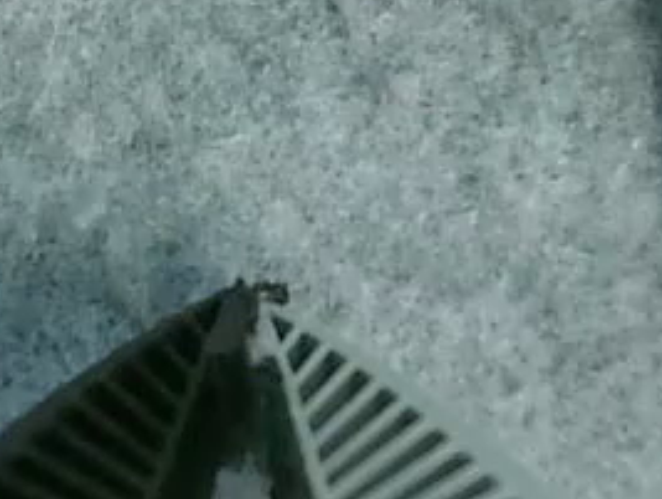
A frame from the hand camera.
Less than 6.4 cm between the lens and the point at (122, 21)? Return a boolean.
false

